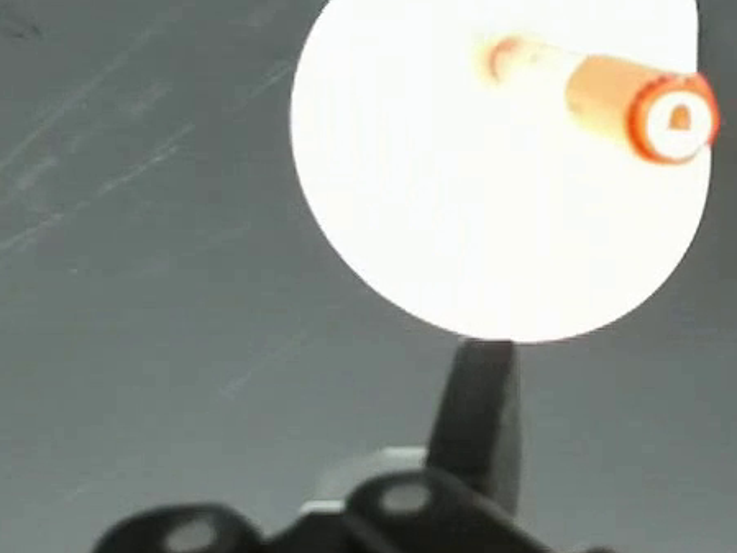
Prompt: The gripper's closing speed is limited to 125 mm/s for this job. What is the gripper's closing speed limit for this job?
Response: The closing speed limit is 125 mm/s.

Prompt: Depth to the point seen at (x=622, y=102), please.
Response: 211 mm

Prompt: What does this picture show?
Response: An orange-and-white cylindrical object lies on a bright white round area on a scuffed grey surface, with dark gripper parts at the bottom edge.

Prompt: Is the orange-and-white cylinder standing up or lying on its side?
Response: Lying on its side

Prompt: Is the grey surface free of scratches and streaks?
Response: No, it has light scratches and streaks on it.

Prompt: Which has more distance from the camera: point (x=599, y=281) or point (x=388, y=460)?
Response: point (x=388, y=460)

Prompt: Looking at this photo, what's the depth of point (x=240, y=256)?
Response: 420 mm

